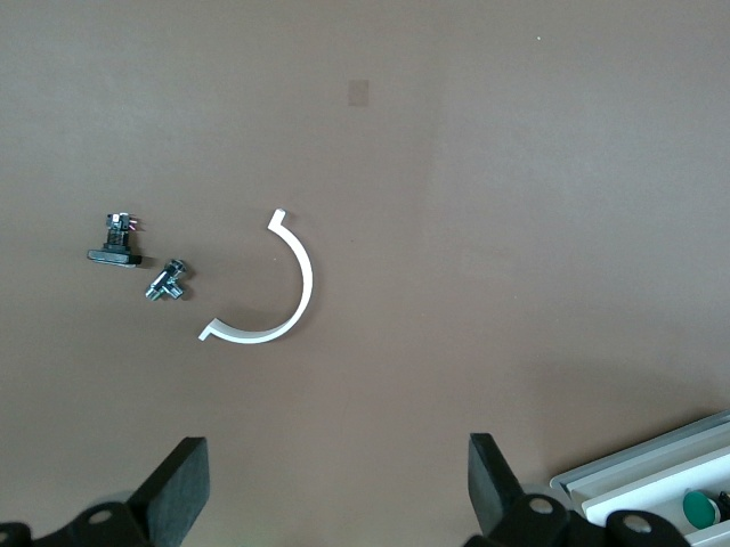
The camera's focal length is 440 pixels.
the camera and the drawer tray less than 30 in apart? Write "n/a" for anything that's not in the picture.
yes
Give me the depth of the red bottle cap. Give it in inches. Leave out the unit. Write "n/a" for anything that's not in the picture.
n/a
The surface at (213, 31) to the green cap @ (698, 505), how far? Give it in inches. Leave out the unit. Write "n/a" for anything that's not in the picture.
31.8
